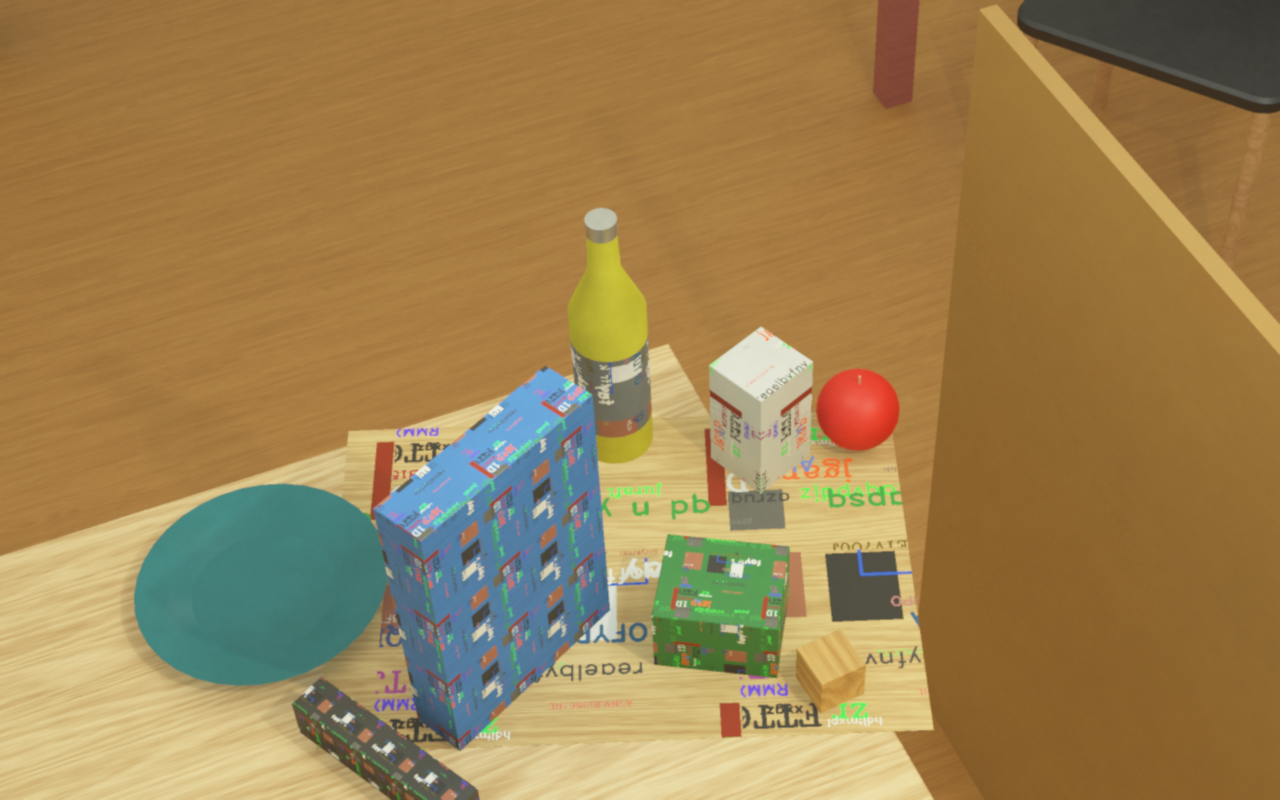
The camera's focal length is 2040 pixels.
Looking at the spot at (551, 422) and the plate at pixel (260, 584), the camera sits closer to the spot at (551, 422).
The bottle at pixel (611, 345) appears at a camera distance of 6.4 feet.
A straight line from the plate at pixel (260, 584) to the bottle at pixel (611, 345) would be 1.4 feet long.
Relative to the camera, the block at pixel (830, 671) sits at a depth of 6.0 feet.
